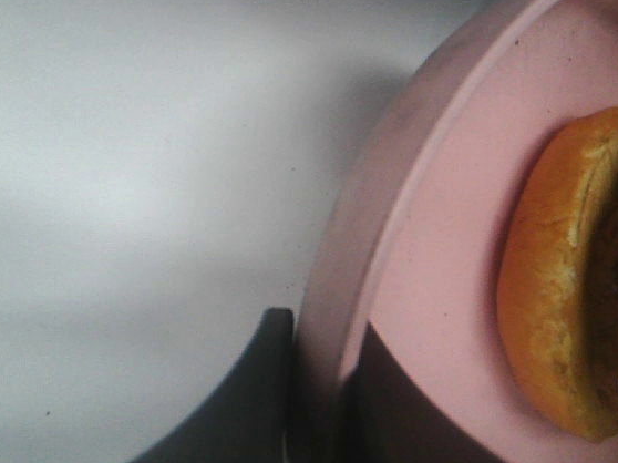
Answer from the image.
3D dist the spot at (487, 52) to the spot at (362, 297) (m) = 0.043
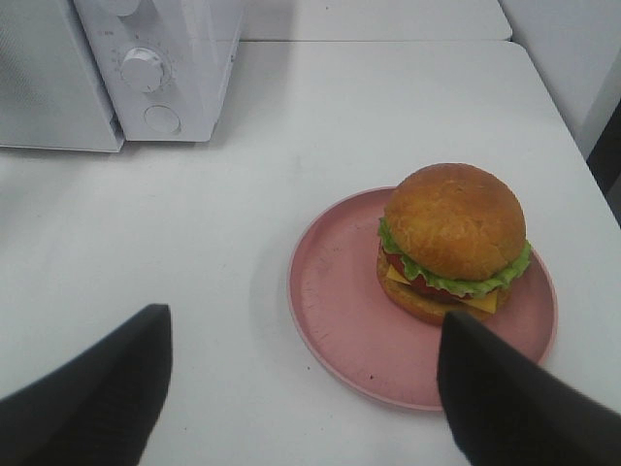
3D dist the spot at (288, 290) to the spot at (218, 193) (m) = 0.157
